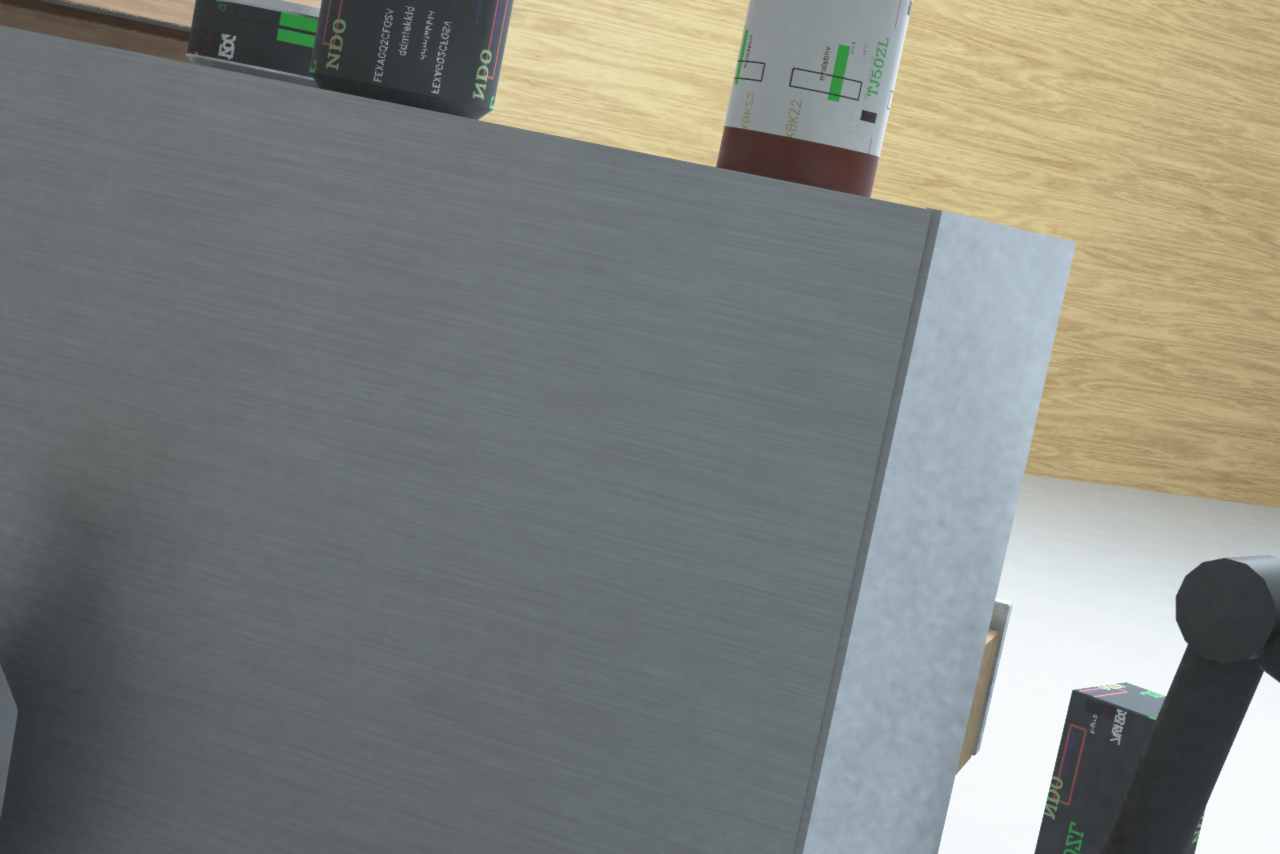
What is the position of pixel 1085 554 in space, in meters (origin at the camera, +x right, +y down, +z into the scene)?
(0.716, 0.205, 3.237)

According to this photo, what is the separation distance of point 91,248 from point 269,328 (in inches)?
3.14

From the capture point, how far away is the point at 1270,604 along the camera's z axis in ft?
3.441

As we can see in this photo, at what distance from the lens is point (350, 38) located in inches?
30.52

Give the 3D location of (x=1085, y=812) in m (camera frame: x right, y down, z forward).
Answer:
(0.279, 0.241, 1.262)

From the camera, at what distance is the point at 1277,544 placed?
12.669ft

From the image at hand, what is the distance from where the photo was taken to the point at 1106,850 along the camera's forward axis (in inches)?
44.04

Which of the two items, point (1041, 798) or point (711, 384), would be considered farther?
point (1041, 798)

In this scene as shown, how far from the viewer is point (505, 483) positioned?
0.693 metres

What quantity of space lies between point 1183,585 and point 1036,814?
67.2 cm

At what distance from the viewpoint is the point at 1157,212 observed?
4.200 m

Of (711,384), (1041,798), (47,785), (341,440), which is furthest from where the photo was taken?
(1041,798)

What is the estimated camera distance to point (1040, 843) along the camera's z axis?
128.2 cm

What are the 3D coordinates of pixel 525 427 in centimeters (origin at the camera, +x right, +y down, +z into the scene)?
(-3.9, 0.0, 68.9)

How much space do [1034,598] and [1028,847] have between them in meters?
1.162

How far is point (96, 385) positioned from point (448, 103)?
0.564 feet

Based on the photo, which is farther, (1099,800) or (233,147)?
(1099,800)

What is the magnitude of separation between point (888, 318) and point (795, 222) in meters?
0.044

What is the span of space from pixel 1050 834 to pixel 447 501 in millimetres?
703

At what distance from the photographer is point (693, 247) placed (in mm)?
665

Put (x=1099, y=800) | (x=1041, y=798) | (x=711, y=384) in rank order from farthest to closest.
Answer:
(x=1041, y=798) → (x=1099, y=800) → (x=711, y=384)

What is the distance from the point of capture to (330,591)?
71.8 cm
